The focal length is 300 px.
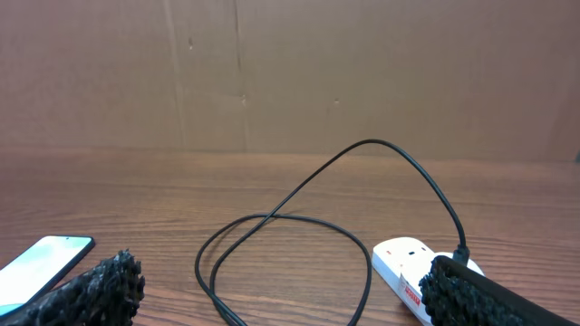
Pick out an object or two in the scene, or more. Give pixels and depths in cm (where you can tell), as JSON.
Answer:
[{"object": "socket", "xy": [404, 263]}, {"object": "brown cardboard wall", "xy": [290, 73], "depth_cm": 58.0}]

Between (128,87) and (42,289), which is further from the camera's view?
(128,87)

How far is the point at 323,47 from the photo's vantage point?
0.553 m

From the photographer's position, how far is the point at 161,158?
634 mm

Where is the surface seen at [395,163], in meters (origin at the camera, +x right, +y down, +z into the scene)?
(0.217, 0.004, 0.587)

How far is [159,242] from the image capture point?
38.8 centimetres

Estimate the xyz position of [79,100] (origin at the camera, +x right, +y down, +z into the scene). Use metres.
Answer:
(-0.474, -0.140, 0.663)

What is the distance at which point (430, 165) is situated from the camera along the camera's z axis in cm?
57.6

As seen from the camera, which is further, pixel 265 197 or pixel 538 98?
pixel 538 98

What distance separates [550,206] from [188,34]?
0.686m

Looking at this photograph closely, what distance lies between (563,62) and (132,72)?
0.818 m

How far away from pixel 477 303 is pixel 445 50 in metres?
0.565

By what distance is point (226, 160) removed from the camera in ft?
2.023

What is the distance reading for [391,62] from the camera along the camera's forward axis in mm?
546

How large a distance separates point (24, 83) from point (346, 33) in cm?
72.5

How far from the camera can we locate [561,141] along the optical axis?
0.563 meters

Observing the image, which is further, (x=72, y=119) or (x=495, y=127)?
(x=72, y=119)

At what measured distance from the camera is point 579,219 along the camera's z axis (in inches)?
16.16
